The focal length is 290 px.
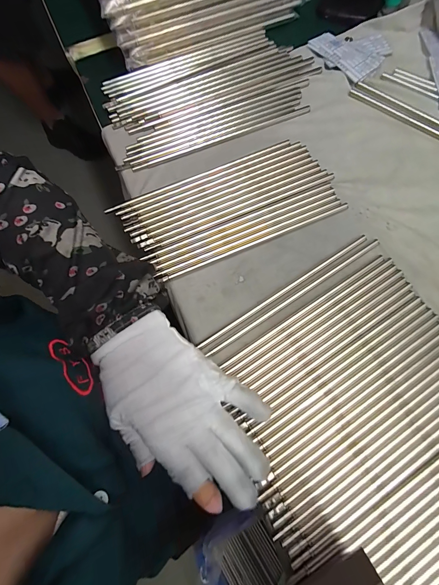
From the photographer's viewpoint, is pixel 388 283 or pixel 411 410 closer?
pixel 411 410

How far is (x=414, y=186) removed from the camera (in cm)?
32.5

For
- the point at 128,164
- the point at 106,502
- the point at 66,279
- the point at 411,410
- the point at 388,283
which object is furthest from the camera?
the point at 128,164

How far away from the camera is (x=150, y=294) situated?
238 millimetres

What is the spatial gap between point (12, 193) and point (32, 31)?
126.9cm

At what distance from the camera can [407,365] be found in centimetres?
27.8

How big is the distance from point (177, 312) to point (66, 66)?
4.540 ft

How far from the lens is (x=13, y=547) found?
0.543ft

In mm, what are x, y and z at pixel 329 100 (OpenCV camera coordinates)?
(147, -256, 363)

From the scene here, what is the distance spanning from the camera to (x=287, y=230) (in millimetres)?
320

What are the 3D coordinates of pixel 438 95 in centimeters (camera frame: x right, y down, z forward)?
(28.5, -25.7, 35.0)

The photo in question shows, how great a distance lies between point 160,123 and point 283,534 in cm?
45.5

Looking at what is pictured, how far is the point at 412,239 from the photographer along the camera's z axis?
12.29 inches

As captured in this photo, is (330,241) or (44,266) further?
(330,241)

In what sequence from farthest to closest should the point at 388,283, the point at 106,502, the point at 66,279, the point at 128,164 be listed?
1. the point at 128,164
2. the point at 388,283
3. the point at 66,279
4. the point at 106,502

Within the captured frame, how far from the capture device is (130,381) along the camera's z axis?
0.211m

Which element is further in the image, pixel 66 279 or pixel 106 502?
pixel 66 279

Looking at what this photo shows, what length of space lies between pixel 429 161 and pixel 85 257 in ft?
1.300

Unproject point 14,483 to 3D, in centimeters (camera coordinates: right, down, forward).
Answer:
(-10.4, 9.7, 15.4)

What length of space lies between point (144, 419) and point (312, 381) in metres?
0.158

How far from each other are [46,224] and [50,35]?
1.289 metres

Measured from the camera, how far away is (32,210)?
0.726ft

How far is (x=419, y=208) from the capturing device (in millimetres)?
320
